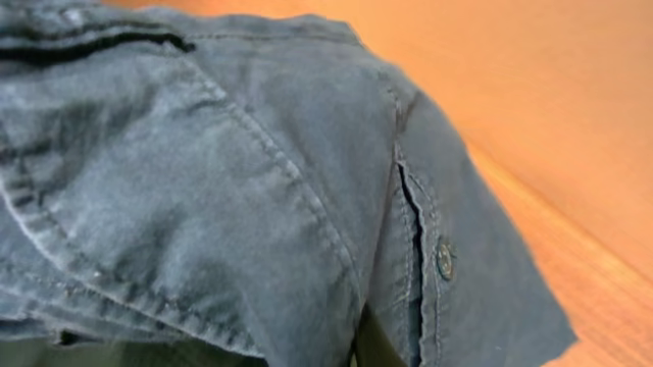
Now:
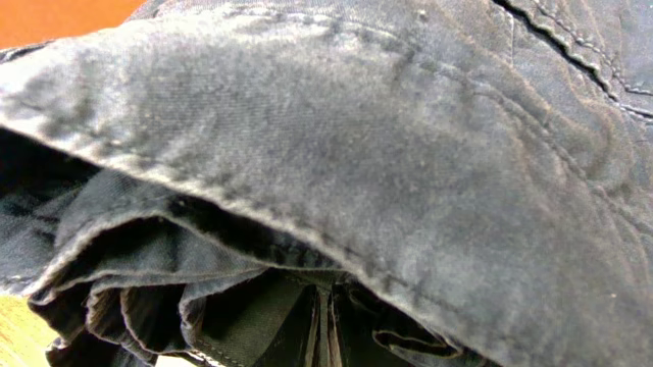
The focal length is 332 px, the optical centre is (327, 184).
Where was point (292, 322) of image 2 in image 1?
on the gripper
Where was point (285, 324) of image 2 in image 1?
on the gripper
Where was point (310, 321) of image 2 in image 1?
on the gripper
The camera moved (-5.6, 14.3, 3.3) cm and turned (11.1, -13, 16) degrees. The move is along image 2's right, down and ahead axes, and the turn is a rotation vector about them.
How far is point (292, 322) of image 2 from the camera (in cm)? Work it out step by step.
In image 1: it moves with the camera, so can't triangulate
Depth ≈ 7.0 cm
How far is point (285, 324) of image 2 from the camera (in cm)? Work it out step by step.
In image 1: it moves with the camera, so can't triangulate
Depth ≈ 6.9 cm
